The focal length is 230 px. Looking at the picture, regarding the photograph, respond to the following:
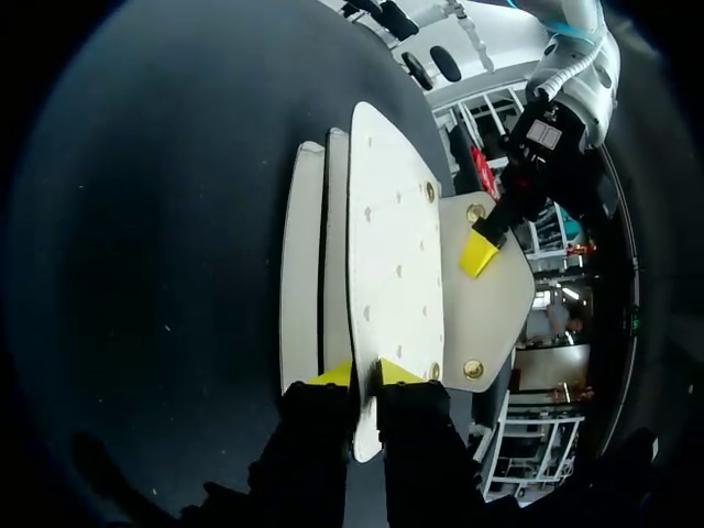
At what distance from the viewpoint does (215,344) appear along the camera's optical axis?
0.097m

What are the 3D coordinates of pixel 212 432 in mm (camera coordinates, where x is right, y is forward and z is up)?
(-81, 82, -85)

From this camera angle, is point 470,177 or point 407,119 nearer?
point 407,119

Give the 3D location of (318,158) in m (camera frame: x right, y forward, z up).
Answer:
(-0.035, 0.158, 0.086)

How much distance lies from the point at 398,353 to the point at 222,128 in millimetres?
177

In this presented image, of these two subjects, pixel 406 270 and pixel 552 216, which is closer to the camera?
pixel 406 270

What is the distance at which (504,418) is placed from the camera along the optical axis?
1255 mm

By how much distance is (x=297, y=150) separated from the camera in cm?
15.4

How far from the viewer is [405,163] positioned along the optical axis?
0.511 feet

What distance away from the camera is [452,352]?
0.196 m

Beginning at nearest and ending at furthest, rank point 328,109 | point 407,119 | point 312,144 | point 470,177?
point 312,144
point 328,109
point 407,119
point 470,177

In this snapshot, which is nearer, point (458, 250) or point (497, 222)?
point (497, 222)

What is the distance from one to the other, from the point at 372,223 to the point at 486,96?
12.610 ft

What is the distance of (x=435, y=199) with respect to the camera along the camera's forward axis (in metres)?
0.199

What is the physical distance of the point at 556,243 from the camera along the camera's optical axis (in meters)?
1.883

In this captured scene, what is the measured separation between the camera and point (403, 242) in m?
0.142

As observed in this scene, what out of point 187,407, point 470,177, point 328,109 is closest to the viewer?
point 187,407

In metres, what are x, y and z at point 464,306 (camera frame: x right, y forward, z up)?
(0.090, 0.195, -0.030)

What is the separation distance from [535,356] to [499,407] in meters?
3.598

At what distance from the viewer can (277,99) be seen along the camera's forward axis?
14.0 cm

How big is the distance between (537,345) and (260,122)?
4884 millimetres

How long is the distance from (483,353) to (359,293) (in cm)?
14.5
